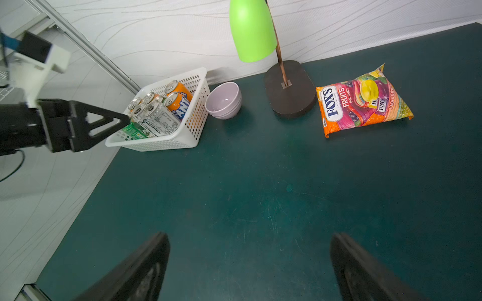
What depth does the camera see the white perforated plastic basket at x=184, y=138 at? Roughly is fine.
Somewhere near 0.49 m.
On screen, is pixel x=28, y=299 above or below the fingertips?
Pixel x=28, y=299 appears below the fingertips in the image.
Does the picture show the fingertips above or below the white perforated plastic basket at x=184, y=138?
In the picture, the fingertips are below the white perforated plastic basket at x=184, y=138.
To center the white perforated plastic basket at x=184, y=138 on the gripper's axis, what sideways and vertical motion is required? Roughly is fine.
Shift 0.18 m left and 0.11 m down.
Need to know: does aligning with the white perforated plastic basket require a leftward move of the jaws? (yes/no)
yes
